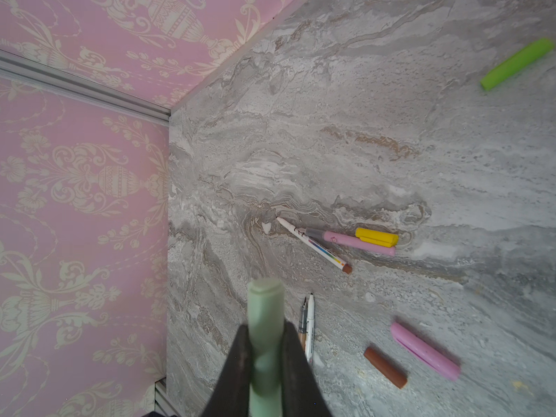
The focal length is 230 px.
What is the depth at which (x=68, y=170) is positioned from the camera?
1.736 feet

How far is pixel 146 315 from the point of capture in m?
0.64

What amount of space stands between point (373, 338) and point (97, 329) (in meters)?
0.63

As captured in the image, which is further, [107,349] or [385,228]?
[107,349]

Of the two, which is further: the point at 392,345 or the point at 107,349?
the point at 107,349

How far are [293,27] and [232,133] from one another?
19.3cm

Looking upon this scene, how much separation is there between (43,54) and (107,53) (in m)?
0.13

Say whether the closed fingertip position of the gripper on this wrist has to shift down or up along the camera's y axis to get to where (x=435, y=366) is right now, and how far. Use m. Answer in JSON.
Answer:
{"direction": "down", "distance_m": 0.086}

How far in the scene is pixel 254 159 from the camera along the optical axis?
0.41 metres

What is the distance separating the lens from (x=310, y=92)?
0.34m

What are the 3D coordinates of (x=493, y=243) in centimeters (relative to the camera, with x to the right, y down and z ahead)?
(18.1, 2.7, 21.0)

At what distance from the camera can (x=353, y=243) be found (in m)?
0.28

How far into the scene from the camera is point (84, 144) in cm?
55.6

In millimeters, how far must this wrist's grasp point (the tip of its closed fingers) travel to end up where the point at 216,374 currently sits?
456

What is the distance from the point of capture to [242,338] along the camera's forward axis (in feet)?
0.27

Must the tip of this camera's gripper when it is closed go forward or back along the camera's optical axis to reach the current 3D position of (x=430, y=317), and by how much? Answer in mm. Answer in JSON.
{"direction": "forward", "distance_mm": 142}

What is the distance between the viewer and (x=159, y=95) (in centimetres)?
62.8

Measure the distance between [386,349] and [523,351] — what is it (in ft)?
0.35

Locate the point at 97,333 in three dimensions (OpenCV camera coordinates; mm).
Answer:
(-443, 286, 553)

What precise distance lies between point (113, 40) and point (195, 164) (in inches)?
10.72

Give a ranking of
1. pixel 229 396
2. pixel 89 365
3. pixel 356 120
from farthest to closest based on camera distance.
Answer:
pixel 89 365, pixel 356 120, pixel 229 396

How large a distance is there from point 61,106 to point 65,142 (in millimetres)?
82

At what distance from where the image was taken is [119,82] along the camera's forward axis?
1.851ft

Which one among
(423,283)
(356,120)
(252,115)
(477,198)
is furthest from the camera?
(252,115)

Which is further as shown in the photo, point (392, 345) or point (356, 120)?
point (356, 120)

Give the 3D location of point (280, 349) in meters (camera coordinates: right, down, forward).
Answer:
(0.001, 0.046, 0.083)

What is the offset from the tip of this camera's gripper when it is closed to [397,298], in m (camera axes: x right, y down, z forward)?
(0.131, 0.040, 0.161)
